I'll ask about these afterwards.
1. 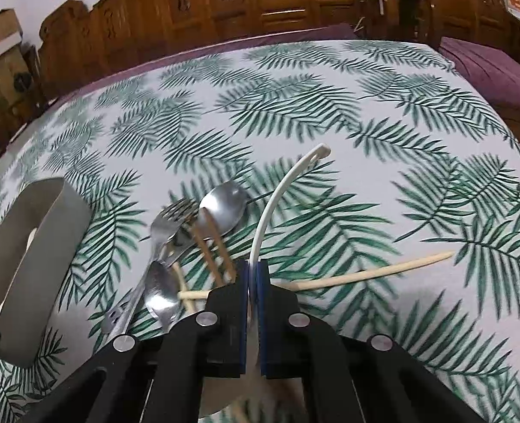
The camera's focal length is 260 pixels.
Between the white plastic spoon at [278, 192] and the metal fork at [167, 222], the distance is 10cm.
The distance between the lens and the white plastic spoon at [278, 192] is 16cm.
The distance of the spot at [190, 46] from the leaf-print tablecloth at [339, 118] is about 115cm.
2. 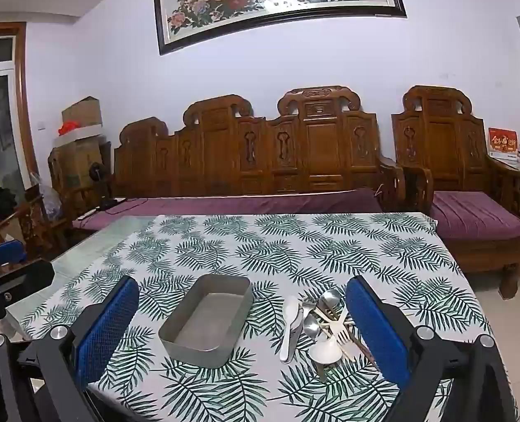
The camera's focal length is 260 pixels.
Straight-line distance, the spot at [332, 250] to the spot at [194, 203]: 111cm.
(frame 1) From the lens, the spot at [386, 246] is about 17cm away.
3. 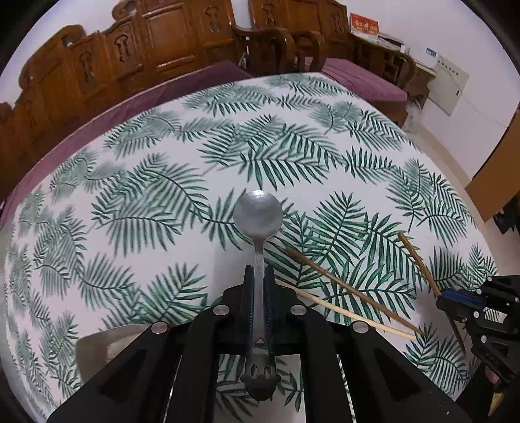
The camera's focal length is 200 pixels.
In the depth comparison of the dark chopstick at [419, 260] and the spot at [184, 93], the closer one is the dark chopstick at [419, 260].
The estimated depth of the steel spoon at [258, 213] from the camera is 15cm.
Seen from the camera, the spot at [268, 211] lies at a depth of 15cm.
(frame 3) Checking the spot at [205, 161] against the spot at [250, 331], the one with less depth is the spot at [250, 331].
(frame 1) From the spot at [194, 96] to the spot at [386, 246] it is 37cm.
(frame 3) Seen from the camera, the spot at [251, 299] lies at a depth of 9cm.
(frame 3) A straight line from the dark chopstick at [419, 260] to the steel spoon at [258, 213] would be 22cm long.
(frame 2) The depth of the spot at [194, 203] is 160cm.
